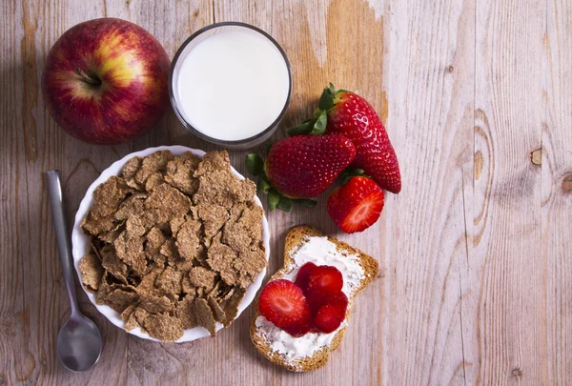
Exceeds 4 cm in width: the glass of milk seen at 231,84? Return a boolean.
True
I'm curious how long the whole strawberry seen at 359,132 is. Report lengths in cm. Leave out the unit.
7.6
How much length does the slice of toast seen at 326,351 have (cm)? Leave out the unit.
9.0
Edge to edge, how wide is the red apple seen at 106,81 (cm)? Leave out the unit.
7.5
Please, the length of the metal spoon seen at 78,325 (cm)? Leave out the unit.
13.1
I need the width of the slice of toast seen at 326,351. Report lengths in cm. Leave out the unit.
5.7
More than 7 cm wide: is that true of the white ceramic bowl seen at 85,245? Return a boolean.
True
